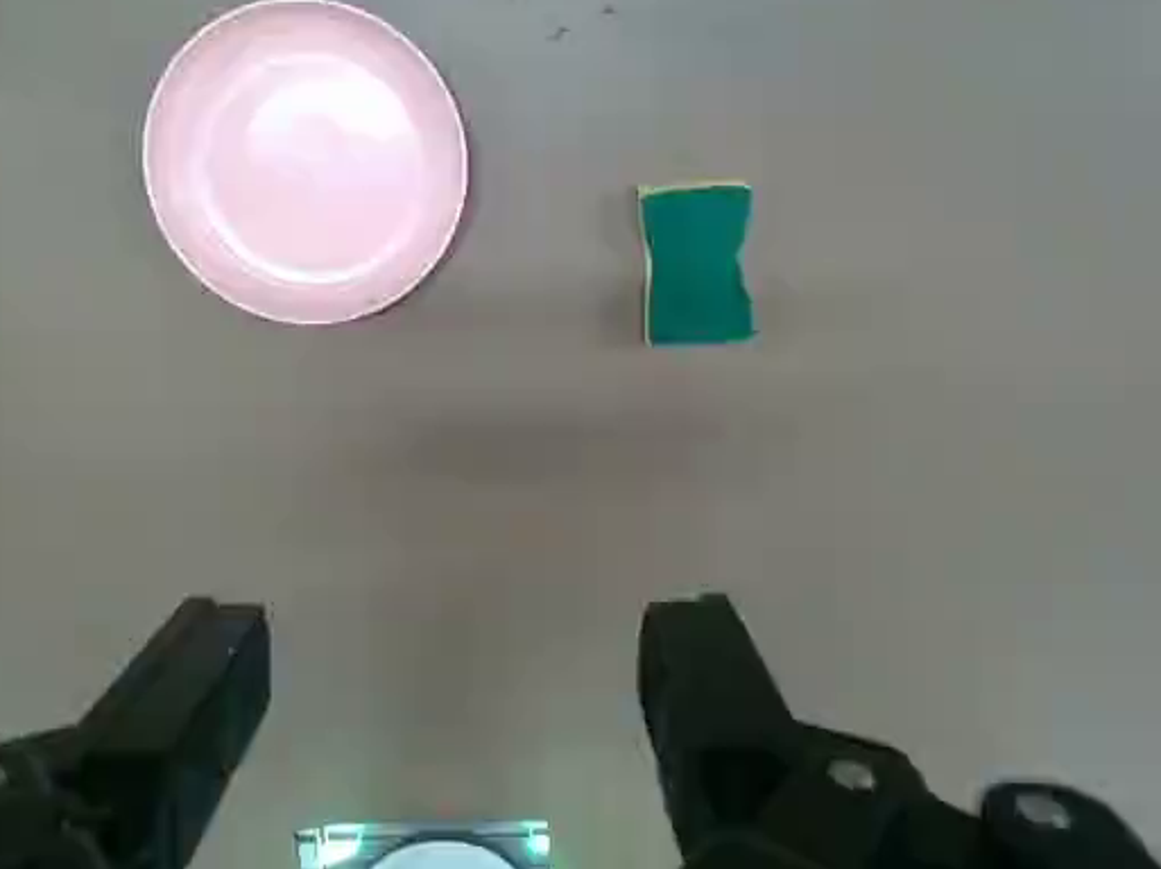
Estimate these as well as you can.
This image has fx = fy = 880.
How wide must the gripper open to fit around the plate?
Answer: Approximately 20.0 centimetres.
Is the sponge's width under 10 centimetres? Write 1 for yes and 0 for no.
Answer: 1
Measure the straight-line distance from the plate at pixel [306, 161] to the sponge at pixel [698, 263].
Answer: Approximately 25.8 centimetres.
